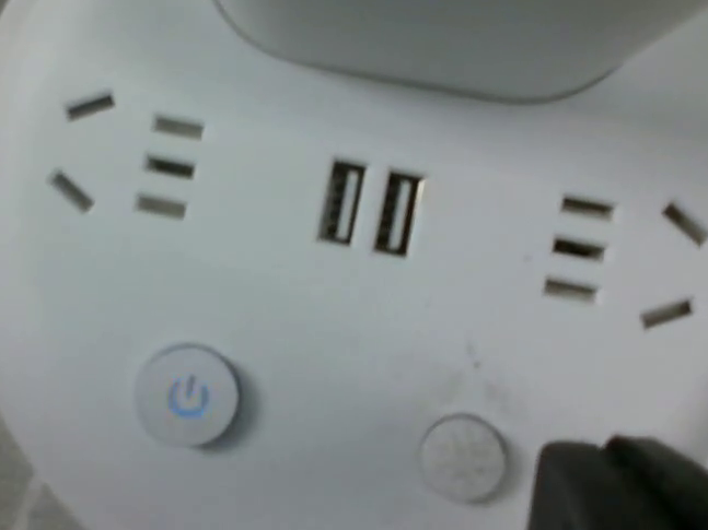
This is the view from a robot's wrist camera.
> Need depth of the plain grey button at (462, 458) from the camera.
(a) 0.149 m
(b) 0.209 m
a
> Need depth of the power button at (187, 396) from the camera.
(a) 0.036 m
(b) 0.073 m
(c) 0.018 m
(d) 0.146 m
d
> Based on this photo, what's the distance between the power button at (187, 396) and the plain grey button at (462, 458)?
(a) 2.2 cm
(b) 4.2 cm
b
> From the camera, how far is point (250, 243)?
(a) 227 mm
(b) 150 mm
b
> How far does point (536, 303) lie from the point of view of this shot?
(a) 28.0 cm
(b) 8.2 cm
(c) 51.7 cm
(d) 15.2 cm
d
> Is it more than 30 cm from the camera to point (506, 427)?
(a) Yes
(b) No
b
